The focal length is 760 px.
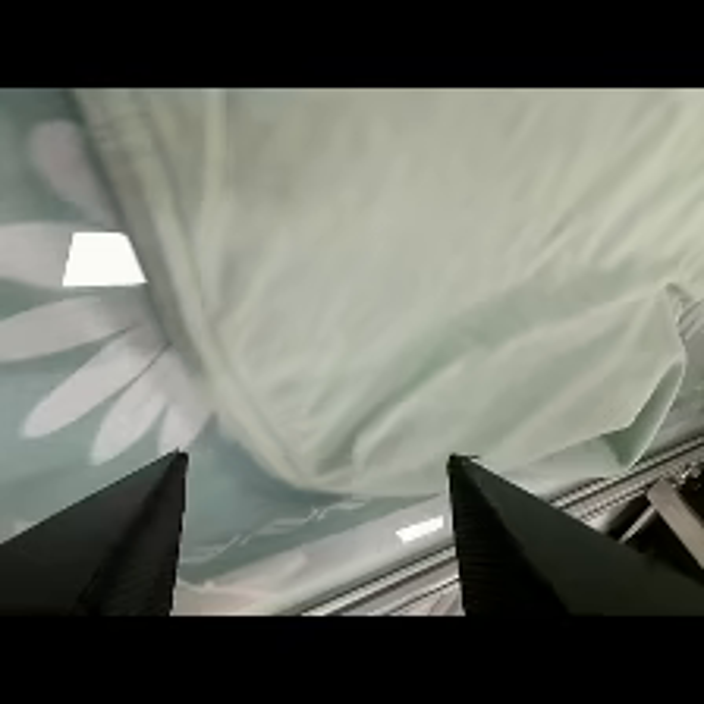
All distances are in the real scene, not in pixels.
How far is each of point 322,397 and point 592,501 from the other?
0.322m

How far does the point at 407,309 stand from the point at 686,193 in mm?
139

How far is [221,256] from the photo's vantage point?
17.1cm

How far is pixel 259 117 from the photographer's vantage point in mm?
153

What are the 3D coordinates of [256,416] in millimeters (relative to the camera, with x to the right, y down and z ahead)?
(-21, 15, 219)

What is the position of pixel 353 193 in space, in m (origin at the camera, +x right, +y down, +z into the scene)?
(0.006, -0.042, 0.184)

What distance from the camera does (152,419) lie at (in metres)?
0.193

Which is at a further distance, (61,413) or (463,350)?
(463,350)

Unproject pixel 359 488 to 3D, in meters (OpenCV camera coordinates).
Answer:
(0.012, 0.048, 0.292)

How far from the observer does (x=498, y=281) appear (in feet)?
0.824

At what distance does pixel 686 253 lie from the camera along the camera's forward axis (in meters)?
0.327

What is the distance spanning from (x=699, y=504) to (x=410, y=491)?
354 millimetres

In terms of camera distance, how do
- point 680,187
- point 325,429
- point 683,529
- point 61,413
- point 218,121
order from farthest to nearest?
point 683,529, point 680,187, point 325,429, point 61,413, point 218,121

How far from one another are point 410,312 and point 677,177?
0.411 ft

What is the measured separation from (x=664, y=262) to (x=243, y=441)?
0.205m

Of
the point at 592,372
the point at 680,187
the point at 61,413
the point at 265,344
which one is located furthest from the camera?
the point at 592,372

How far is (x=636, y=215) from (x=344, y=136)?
0.154 metres

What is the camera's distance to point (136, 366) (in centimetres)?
17.8

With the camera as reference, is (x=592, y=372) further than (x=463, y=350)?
Yes

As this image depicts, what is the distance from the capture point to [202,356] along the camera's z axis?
0.189 metres

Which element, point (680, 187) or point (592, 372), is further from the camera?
point (592, 372)

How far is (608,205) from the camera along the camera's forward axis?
261 mm

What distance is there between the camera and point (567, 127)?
218mm
